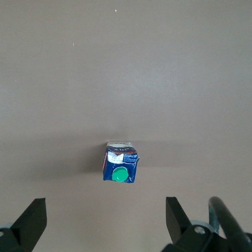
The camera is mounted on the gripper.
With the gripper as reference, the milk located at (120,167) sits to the right.
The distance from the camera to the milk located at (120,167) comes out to 43cm.
